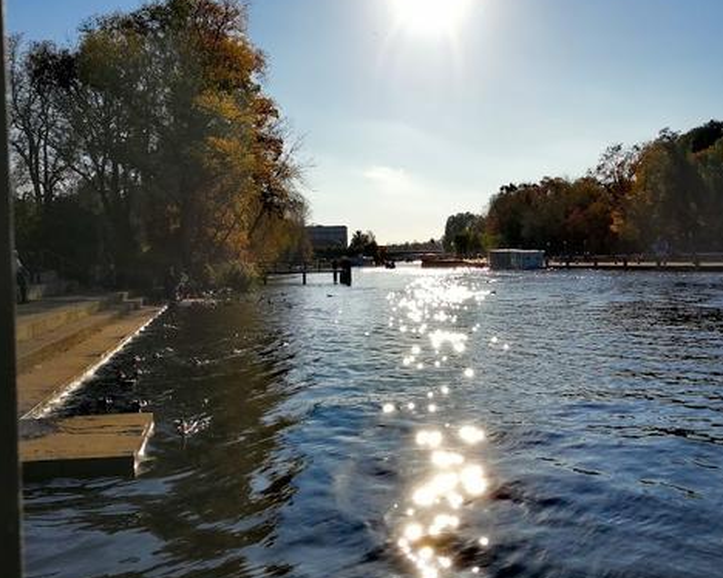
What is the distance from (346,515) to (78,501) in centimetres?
233

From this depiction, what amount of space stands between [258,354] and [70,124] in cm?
2451

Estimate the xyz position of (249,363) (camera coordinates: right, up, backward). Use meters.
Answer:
(-2.27, -1.54, -15.84)

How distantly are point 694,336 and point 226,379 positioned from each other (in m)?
12.8

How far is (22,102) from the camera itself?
3967 centimetres

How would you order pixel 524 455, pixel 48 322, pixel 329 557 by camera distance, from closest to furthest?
pixel 329 557
pixel 524 455
pixel 48 322

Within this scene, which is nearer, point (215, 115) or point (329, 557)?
point (329, 557)

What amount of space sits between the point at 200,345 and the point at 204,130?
18.5 m

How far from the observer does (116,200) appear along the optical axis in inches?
1508

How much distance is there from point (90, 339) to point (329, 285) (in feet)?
139

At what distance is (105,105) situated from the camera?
35.8 meters

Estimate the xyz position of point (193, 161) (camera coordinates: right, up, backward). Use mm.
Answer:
(-7544, 5769, -35448)

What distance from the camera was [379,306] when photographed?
34887 mm

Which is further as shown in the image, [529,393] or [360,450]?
[529,393]

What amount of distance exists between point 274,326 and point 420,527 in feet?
61.0

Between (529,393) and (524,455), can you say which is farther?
(529,393)

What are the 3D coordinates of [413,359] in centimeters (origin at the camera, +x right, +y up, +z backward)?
(113, -153, -1652)

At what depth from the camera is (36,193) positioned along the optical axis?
135ft

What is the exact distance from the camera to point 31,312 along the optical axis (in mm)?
19015

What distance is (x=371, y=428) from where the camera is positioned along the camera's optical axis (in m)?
9.60

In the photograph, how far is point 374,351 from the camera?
18.1m

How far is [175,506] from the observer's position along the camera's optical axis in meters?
6.57

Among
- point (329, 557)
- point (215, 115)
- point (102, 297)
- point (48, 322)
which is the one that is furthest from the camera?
point (215, 115)
